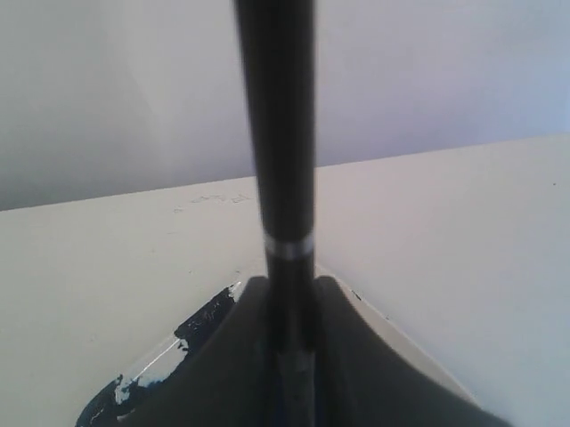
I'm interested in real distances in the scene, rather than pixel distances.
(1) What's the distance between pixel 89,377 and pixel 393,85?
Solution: 41.9cm
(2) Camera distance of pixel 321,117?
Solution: 53.0cm
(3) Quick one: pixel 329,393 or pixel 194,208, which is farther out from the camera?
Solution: Pixel 194,208
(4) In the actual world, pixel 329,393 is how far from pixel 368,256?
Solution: 32.7cm
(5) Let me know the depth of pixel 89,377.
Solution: 38.8cm
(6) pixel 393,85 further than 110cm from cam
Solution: No
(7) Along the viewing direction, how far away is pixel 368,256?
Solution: 40.8cm
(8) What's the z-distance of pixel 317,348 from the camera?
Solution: 10.4cm
